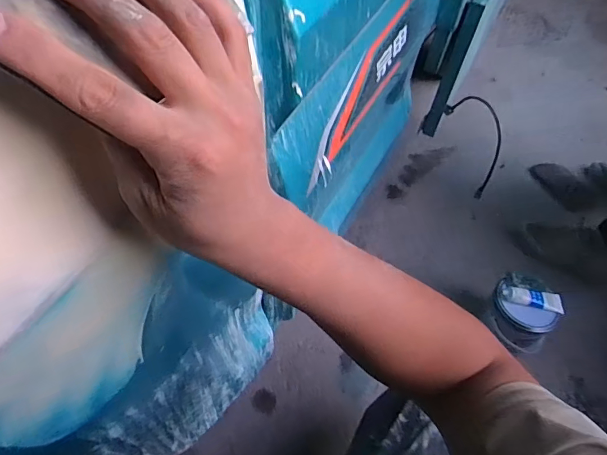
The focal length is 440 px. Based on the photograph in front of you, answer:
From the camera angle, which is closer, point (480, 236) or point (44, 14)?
point (44, 14)

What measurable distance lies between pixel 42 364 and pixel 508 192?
1.592 metres

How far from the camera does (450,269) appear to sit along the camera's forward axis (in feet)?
4.446

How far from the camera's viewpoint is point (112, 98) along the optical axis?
0.181 metres

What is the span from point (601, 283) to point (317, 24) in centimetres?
141.1

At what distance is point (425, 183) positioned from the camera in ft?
5.041

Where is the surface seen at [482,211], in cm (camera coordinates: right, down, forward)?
(60.8, -5.4, 148.0)

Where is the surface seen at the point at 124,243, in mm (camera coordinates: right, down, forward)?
(-117, 11, 292)

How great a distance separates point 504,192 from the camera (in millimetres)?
1570

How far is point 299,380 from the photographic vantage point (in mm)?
1061

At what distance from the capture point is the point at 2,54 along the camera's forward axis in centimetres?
16.4

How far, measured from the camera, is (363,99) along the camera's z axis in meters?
0.704

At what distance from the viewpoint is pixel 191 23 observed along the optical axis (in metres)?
0.208

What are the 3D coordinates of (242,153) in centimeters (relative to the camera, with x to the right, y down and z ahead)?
(-3.1, -3.8, 22.6)

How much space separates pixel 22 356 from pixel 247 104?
0.684 feet

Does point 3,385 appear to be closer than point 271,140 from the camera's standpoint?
Yes

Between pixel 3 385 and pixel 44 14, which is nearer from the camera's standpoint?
pixel 44 14

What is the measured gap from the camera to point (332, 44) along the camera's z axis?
47.9 cm

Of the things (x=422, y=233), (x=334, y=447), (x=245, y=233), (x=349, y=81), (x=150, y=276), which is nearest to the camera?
(x=245, y=233)

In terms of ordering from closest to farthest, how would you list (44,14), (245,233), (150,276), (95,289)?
(44,14), (245,233), (95,289), (150,276)

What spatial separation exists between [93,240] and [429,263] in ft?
4.088

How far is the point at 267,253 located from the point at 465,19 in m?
1.118

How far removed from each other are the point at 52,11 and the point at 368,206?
4.272 ft
